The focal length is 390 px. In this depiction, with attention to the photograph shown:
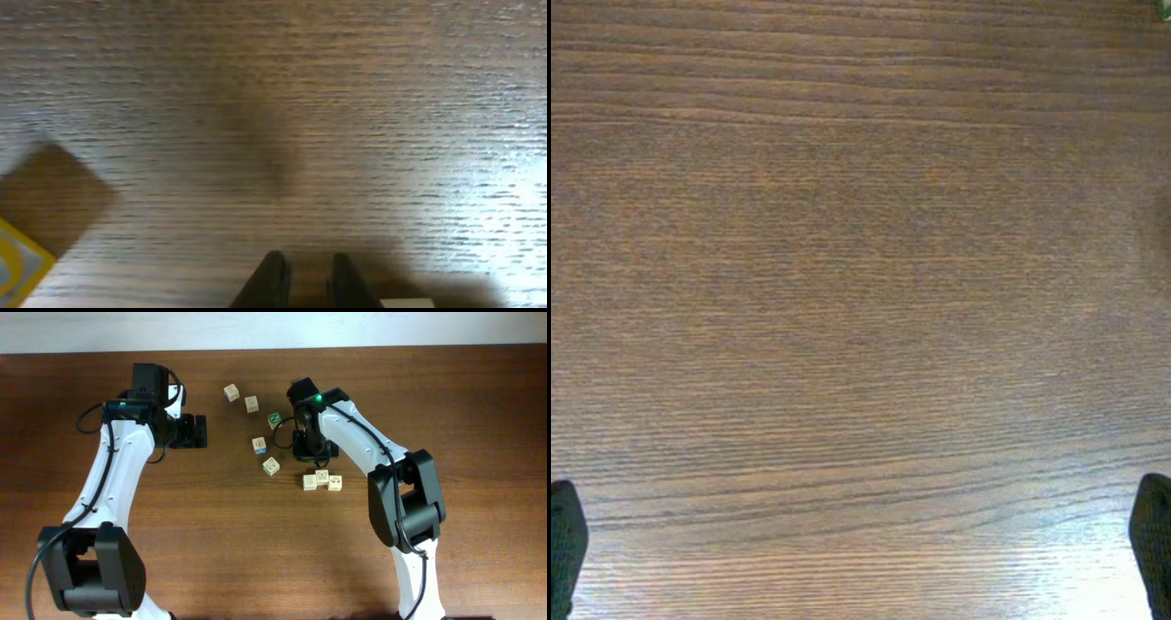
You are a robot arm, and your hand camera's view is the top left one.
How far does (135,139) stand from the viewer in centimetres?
11.1

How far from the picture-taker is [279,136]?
10.6 cm

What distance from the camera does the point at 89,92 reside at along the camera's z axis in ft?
0.348

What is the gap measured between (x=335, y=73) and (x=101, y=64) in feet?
0.198

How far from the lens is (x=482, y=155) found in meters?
0.103

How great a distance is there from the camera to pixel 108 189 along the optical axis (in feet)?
0.390

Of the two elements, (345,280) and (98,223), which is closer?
(345,280)

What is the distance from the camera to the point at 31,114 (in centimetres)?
11.1

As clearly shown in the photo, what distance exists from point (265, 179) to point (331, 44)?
0.042 metres

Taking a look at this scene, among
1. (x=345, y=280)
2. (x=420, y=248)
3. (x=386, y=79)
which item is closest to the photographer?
(x=345, y=280)

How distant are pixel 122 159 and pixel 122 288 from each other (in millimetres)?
49

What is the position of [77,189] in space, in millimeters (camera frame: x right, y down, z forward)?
(-57, 10, 120)

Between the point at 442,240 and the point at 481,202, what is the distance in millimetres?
16

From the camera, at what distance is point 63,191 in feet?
0.397

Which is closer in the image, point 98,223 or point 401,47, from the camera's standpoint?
point 401,47

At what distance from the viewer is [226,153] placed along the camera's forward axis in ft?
0.361

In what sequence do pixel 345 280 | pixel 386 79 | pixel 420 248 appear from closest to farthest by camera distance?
pixel 345 280 → pixel 386 79 → pixel 420 248

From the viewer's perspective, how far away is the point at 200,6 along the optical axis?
0.306 feet

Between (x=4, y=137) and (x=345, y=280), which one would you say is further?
(x=4, y=137)

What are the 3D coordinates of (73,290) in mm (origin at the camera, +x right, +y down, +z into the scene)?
(-66, 45, 139)

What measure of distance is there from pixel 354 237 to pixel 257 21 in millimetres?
69

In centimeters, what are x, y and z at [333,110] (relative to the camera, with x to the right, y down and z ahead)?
(1.6, -1.2, 10.2)

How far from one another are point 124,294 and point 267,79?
0.294 ft
